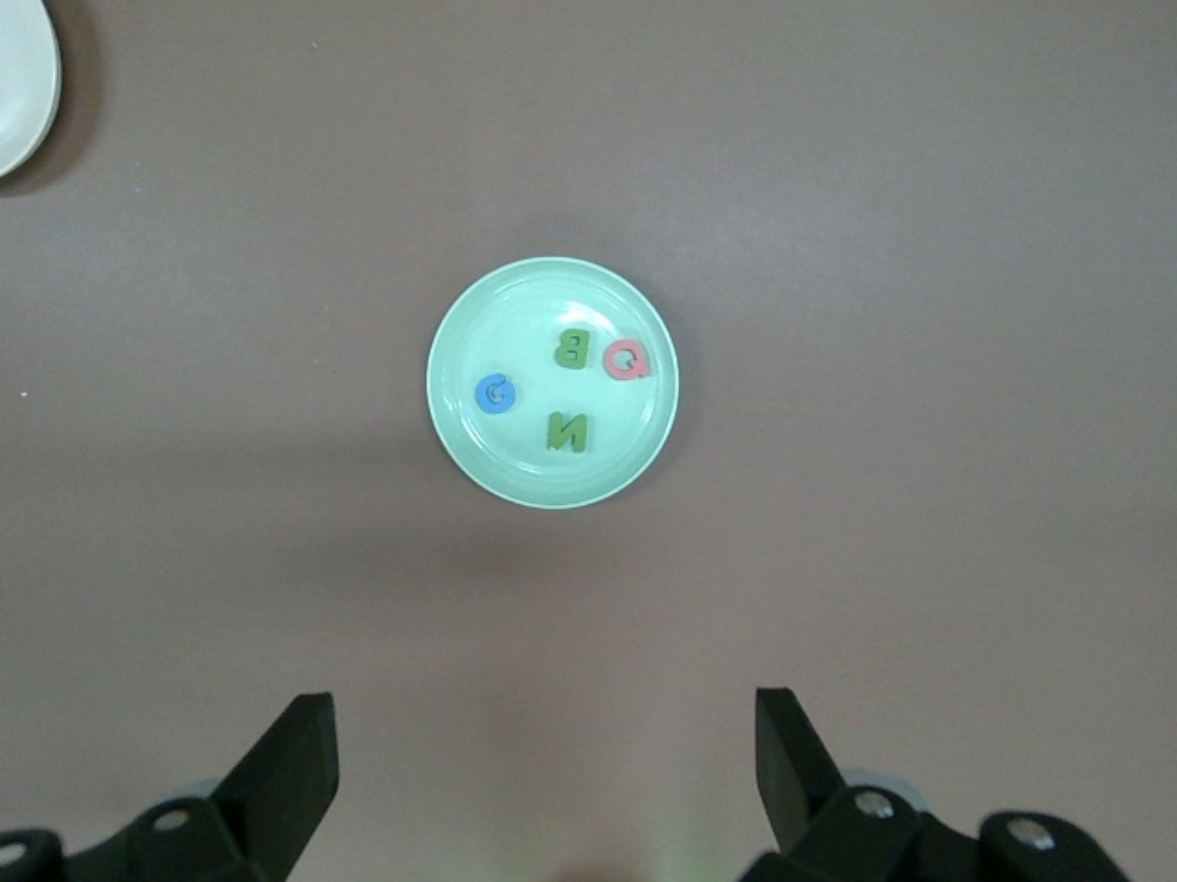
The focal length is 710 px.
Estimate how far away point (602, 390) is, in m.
0.580
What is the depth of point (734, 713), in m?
0.627
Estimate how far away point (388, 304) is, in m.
0.576
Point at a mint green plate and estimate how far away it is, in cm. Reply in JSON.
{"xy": [554, 366], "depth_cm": 57.8}
